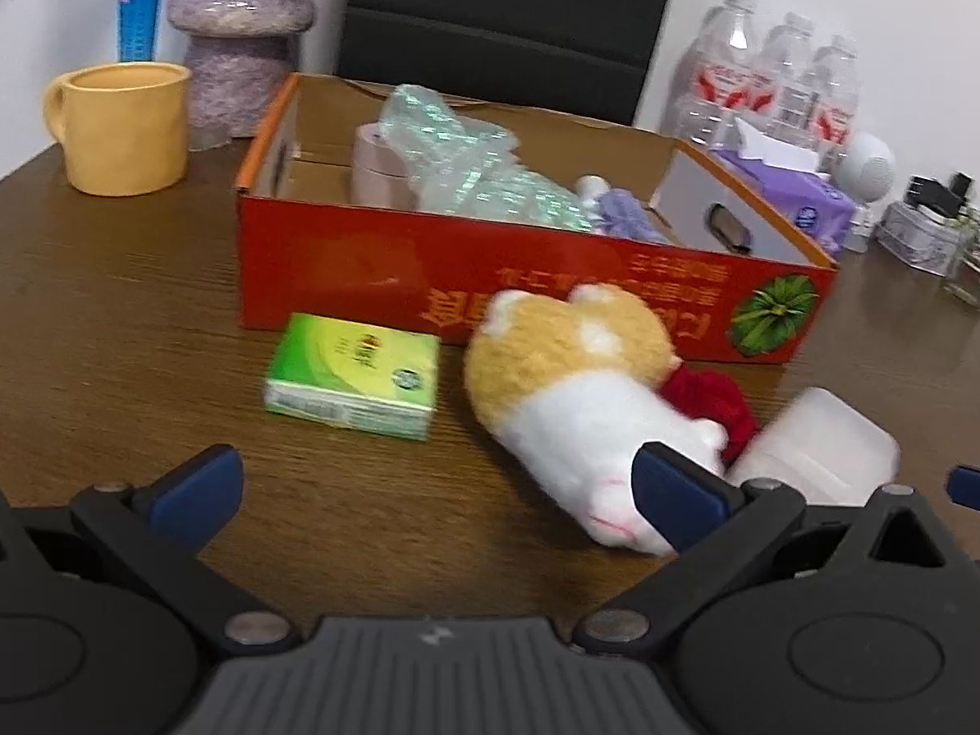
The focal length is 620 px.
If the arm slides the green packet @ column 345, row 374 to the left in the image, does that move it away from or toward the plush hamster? Away from.
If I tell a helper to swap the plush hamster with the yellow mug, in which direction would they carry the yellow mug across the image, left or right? Right.
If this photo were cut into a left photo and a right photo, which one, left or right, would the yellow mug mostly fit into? Left.
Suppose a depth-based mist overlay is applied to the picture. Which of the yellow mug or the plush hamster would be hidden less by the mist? The plush hamster.
